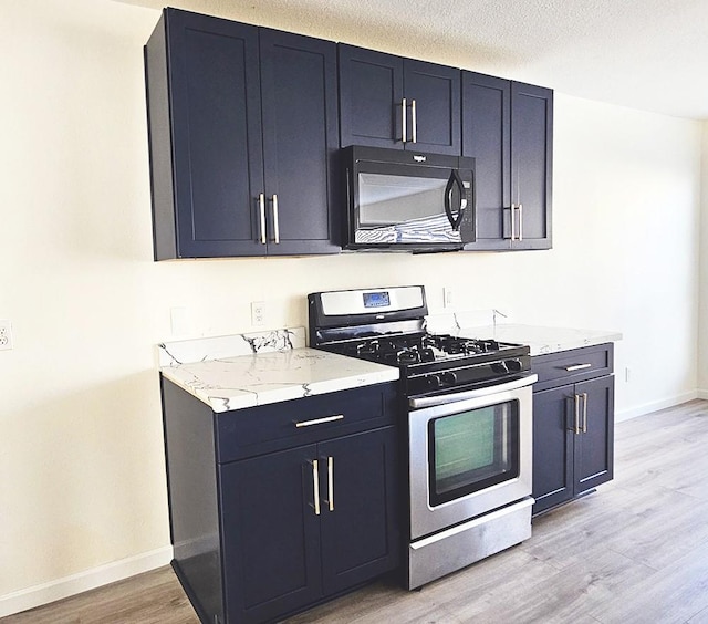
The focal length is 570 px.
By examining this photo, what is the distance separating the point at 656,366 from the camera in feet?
15.8

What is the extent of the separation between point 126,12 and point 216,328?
4.50ft

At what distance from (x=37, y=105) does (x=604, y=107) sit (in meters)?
3.72

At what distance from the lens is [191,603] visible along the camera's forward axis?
229 cm

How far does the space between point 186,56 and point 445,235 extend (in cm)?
137

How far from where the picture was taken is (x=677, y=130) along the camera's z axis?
480 cm

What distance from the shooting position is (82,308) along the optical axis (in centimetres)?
236

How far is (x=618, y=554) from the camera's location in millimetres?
2596

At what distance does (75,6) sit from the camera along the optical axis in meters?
2.28

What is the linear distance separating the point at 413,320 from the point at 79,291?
167 cm

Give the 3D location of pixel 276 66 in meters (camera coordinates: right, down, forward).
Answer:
(-0.32, -0.99, 2.32)

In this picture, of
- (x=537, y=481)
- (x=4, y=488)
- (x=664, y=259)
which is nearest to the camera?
(x=4, y=488)

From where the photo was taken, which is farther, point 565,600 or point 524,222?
point 524,222

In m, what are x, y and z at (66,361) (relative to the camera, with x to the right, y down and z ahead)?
(-1.17, 0.20, 2.34)

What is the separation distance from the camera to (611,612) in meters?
2.18

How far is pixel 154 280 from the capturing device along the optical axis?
2.50 meters

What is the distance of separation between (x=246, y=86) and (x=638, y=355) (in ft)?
12.7

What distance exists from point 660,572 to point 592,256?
2.40 meters

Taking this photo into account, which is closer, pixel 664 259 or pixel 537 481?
pixel 537 481

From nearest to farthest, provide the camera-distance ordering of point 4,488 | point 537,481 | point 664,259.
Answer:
1. point 4,488
2. point 537,481
3. point 664,259

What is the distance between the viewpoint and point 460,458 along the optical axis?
2469mm

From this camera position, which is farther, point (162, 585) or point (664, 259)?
point (664, 259)

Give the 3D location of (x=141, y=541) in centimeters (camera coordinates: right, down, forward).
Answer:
(-94, 101, 254)
